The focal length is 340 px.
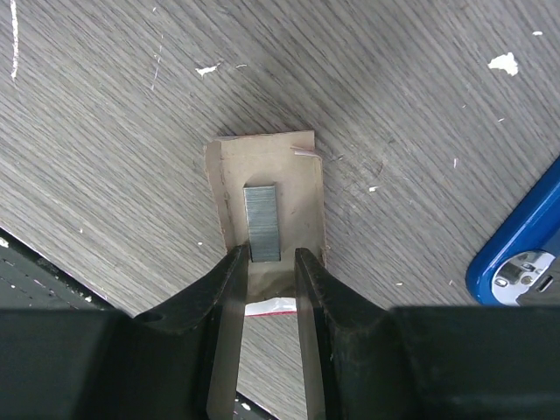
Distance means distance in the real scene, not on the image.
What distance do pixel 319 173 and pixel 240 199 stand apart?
1.35 inches

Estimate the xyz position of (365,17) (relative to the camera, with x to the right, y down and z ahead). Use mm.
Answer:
(31, -67, 116)

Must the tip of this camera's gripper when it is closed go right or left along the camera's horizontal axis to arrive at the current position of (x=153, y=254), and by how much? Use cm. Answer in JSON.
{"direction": "left", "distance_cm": 5.3}

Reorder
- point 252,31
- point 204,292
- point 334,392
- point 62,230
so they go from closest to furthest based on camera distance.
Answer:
1. point 334,392
2. point 204,292
3. point 252,31
4. point 62,230

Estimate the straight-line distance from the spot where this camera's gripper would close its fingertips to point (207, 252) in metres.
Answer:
0.029

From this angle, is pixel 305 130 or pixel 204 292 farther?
pixel 305 130

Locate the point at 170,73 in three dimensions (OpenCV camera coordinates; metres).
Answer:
(-0.038, -0.052, 0.125)

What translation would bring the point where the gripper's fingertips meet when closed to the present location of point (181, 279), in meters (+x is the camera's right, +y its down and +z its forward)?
(-0.042, 0.013, 0.011)

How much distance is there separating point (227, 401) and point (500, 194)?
0.130 meters

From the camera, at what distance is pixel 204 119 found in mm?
131

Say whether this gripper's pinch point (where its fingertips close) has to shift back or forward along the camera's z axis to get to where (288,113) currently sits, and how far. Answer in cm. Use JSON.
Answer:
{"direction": "back", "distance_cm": 2.0}

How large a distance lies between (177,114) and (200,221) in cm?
4.5

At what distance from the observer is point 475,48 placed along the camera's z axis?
4.70 inches

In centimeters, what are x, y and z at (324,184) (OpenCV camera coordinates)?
(2.0, -1.2, 14.0)

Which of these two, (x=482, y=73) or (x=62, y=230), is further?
(x=62, y=230)

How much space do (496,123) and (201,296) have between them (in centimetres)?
12.4

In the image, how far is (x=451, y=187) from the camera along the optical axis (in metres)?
0.140

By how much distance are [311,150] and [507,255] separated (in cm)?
9.4

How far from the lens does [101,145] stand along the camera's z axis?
137 millimetres

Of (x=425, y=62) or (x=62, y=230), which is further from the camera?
(x=62, y=230)

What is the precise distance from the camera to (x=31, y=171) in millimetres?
142

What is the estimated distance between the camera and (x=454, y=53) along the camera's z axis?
0.120 meters

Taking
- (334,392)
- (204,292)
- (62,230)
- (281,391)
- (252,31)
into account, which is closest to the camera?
(334,392)

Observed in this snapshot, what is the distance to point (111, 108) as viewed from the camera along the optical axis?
0.429 ft

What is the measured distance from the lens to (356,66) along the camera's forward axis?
0.402ft

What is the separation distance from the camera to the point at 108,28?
0.120 m

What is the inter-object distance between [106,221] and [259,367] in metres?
0.106
